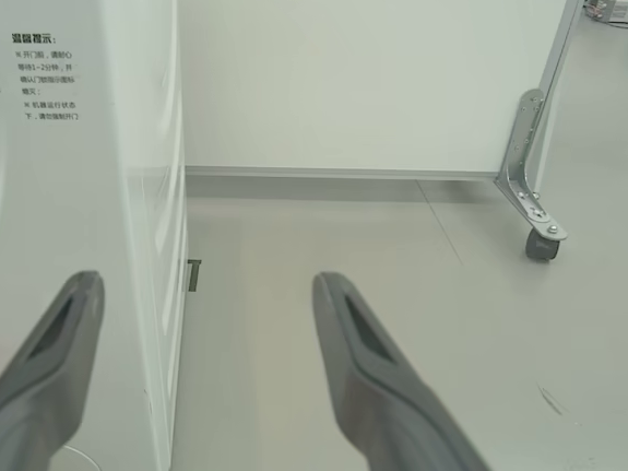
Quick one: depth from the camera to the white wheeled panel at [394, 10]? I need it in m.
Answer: 0.910 metres
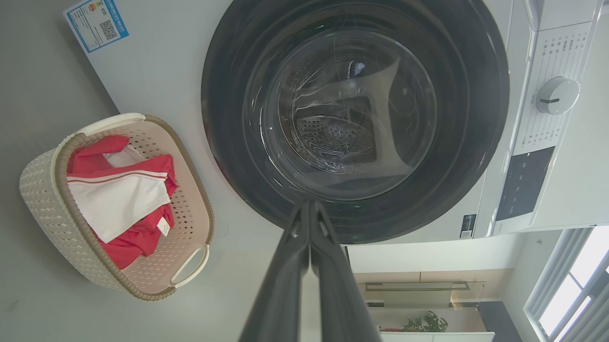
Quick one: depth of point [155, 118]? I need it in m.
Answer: 0.388 metres
